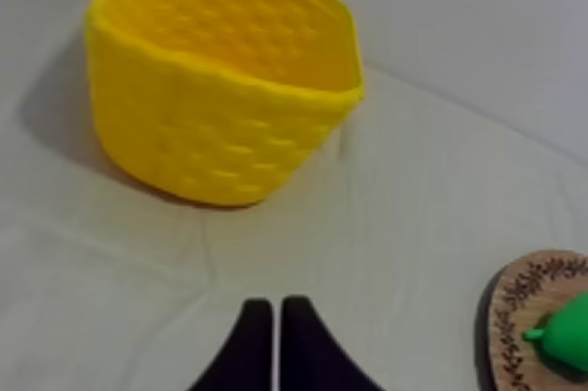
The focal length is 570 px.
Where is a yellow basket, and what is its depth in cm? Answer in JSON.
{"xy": [222, 43], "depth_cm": 54.1}
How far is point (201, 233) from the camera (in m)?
0.399
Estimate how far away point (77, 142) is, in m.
0.423
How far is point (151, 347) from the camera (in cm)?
31.9
